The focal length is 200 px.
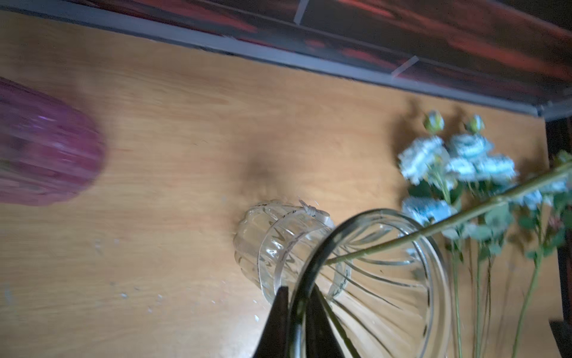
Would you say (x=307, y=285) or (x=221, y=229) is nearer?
(x=307, y=285)

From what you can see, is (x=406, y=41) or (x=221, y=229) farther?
(x=406, y=41)

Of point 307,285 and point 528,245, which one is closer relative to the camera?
point 307,285

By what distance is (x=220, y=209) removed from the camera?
279 mm

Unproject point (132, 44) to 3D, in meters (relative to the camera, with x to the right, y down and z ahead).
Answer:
(-0.212, -0.168, 0.263)

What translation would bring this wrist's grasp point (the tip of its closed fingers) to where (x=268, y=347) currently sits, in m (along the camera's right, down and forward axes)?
(-0.007, -0.004, -0.035)

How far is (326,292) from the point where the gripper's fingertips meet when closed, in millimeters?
48

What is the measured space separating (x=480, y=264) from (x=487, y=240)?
0.070 meters

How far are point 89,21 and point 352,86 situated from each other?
38.7cm

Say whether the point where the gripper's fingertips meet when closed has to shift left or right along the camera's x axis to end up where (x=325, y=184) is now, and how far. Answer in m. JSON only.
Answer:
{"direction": "right", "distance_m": 0.054}

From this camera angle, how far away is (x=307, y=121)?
0.330 m

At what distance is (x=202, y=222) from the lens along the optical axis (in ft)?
0.891

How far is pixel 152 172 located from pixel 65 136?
0.084 meters

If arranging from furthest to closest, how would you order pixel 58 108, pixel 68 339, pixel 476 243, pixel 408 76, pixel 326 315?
pixel 476 243, pixel 408 76, pixel 68 339, pixel 58 108, pixel 326 315

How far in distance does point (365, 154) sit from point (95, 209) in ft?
1.290

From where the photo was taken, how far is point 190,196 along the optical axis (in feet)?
0.884

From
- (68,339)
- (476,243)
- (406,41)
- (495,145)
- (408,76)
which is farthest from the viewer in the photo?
(495,145)

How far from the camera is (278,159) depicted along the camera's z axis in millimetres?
311

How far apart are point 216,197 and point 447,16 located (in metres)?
0.385

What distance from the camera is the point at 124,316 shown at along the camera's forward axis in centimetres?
23.7

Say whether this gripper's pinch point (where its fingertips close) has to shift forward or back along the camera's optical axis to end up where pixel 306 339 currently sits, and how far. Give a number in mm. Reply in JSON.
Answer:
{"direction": "back", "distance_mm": 25}

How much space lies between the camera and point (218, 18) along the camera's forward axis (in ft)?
0.918

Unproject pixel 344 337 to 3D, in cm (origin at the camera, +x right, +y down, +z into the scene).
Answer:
(3.0, 8.7, 12.0)

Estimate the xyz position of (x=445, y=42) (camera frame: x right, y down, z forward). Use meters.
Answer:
(0.238, -0.204, 0.313)

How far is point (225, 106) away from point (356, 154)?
22.8cm

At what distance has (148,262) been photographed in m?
0.249

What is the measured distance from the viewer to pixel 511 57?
0.344 meters
